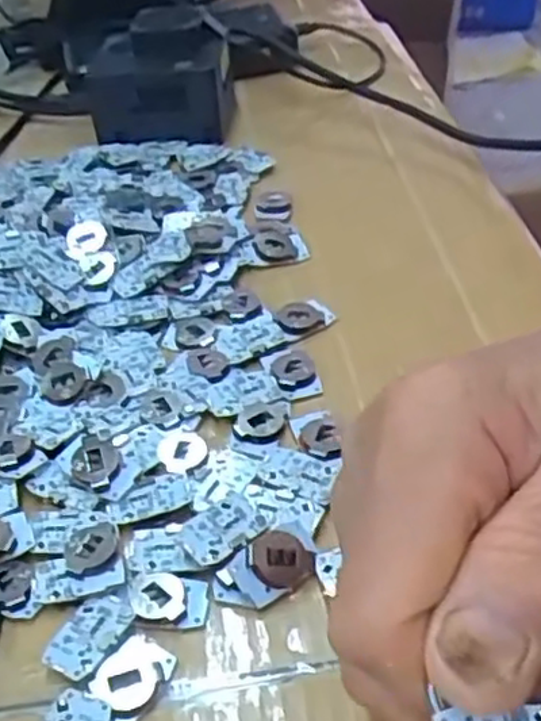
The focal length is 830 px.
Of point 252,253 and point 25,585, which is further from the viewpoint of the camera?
point 252,253

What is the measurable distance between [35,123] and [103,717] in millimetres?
422

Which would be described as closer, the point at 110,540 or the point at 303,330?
the point at 110,540

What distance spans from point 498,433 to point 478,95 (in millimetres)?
2319

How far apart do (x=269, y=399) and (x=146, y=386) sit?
5.0cm

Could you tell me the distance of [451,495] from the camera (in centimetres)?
15.8

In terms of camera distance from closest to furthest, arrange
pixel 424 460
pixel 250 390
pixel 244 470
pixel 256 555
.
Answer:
pixel 424 460
pixel 256 555
pixel 244 470
pixel 250 390

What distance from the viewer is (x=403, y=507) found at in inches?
6.29

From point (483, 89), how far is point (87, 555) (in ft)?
7.720

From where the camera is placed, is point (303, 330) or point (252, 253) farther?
point (252, 253)

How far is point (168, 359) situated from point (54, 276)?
0.068 metres

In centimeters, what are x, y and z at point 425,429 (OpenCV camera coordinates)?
(3.0, 1.4, 16.3)

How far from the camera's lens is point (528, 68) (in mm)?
2615

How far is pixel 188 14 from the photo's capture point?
51.5 cm

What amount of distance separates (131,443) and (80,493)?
0.029 m

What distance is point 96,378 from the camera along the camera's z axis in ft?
1.082

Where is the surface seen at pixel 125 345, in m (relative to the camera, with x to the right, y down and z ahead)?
(-0.061, -0.005, 0.348)

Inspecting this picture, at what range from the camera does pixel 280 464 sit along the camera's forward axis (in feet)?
0.953

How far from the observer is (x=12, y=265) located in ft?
1.213

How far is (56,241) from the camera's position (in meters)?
0.384

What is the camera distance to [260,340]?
1.140ft

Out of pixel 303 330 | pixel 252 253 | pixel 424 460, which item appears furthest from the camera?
pixel 252 253

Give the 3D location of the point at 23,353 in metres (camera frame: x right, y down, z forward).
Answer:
(-0.103, -0.002, 0.346)
